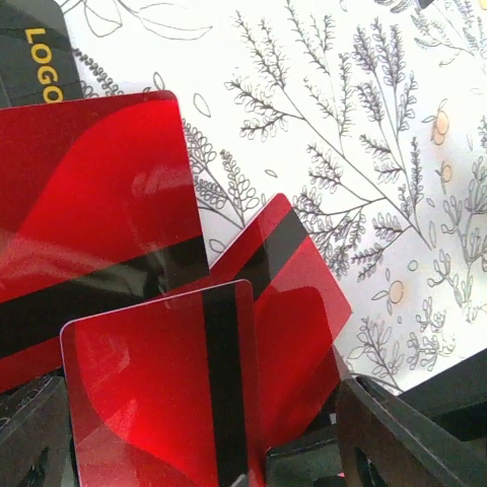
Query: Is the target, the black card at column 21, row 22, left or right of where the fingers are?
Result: With the gripper as reference, the black card at column 21, row 22 sits to the left.
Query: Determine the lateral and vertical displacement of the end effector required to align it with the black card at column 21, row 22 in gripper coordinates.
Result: To line the gripper up with the black card at column 21, row 22 in its own frame, it should move 3.7 cm to the left and 7.4 cm up.
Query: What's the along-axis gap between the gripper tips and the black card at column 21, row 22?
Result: Ignoring sideways offset, the black card at column 21, row 22 is ahead of the fingertips along the approach axis by 2.6 cm.
